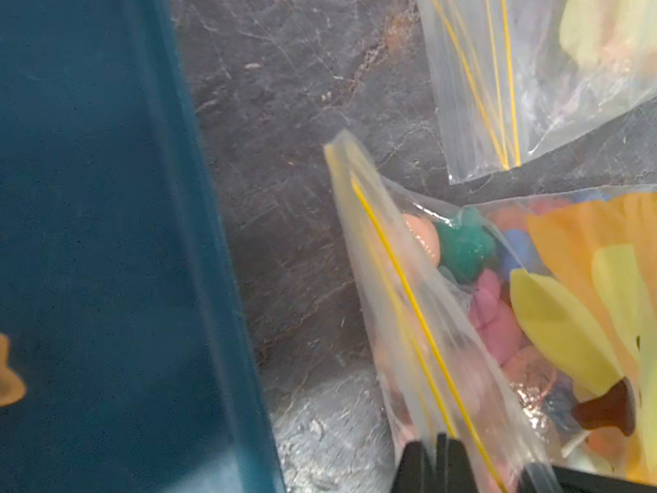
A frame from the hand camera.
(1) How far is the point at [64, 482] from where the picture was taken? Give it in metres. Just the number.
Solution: 0.129
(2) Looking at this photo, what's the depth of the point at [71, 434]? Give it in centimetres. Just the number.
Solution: 13.0
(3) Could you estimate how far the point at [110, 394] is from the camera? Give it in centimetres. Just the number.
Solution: 13.2
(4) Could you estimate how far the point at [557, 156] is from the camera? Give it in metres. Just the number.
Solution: 0.180
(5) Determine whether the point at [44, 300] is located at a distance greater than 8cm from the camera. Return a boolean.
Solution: true
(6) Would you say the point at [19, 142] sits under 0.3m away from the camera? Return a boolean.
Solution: true
